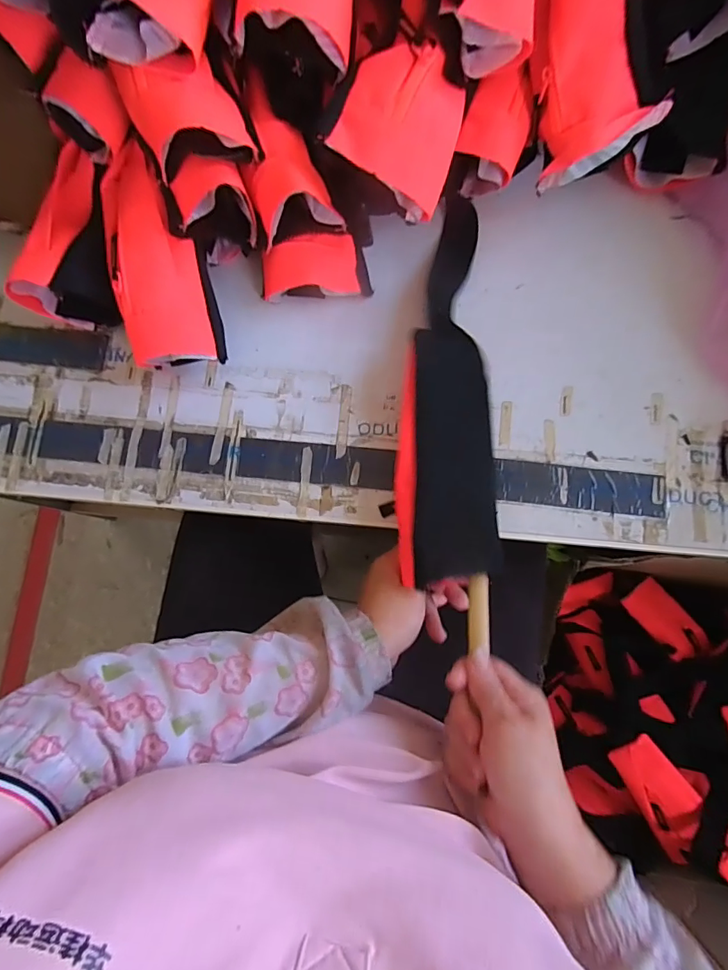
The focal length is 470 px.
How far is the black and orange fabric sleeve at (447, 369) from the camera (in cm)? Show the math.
Edge pixels: (447, 202), (472, 577)
Physical span ~ 34.0 cm
Apparent span = sqrt((472 - 447)**2 + (577 - 202)**2) = 376 px
Depth = focal length * physical span / apparent span = 470 * 34.0 / 376 = 42.5 cm
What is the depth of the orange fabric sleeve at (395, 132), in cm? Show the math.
Edge pixels: (438, 45), (375, 179)
Physical span ~ 12.2 cm
Apparent span = sqrt((438 - 375)**2 + (179 - 45)**2) = 148 px
Depth = focal length * physical span / apparent span = 470 * 12.2 / 148 = 38.7 cm
